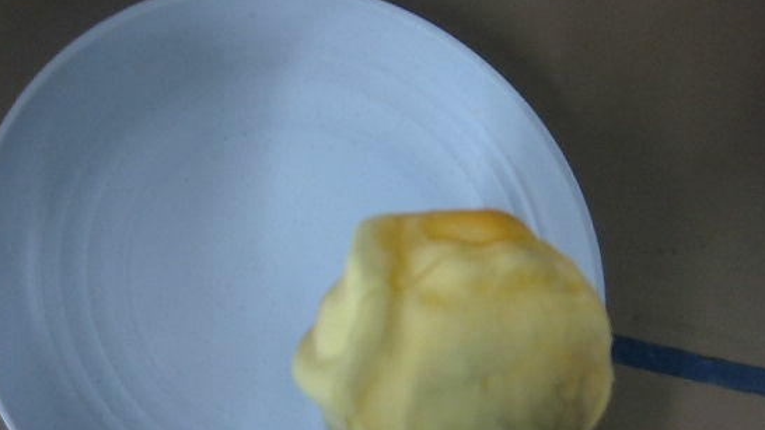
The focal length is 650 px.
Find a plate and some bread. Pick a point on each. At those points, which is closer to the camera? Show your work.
Plate: at (153, 276), depth ≈ 23.0 cm
Bread: at (461, 373), depth ≈ 12.1 cm
Depths: 12.1 < 23.0
Closer to the camera: bread
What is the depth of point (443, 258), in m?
0.132
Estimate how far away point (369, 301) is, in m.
0.128
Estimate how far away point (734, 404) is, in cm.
23.1
